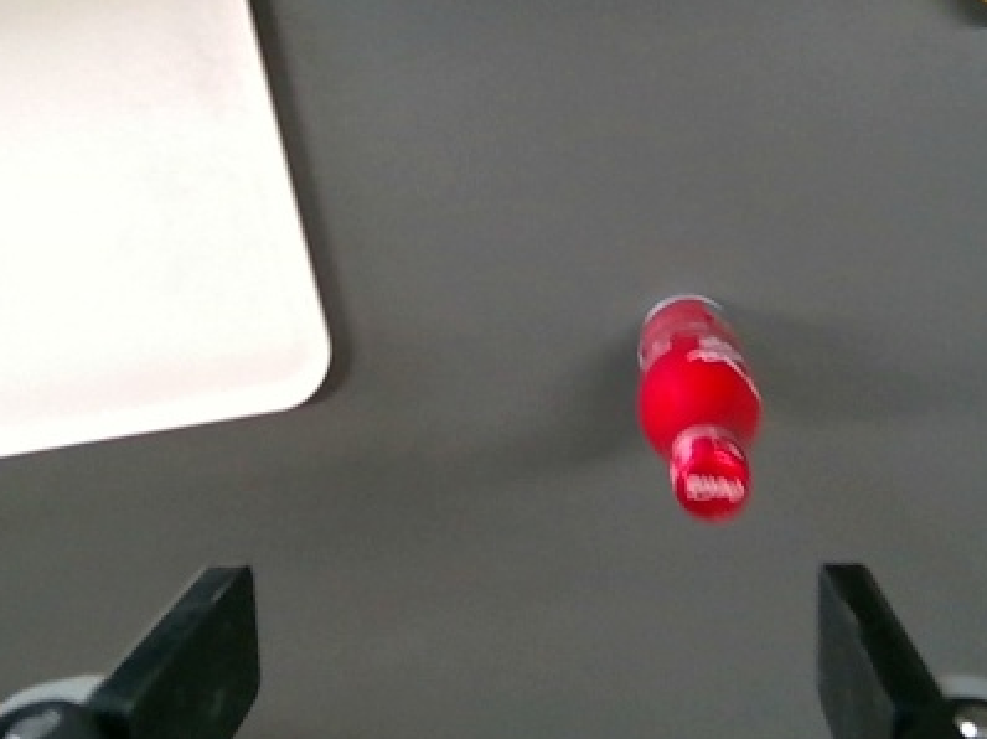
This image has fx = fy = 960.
Is the bottle right of the gripper or left of it?
A) left B) right
B)

how far is the bottle in front of gripper along the direction its pointing
A) 92.5cm B) 33.5cm C) 55.7cm D) 20.2cm
D)

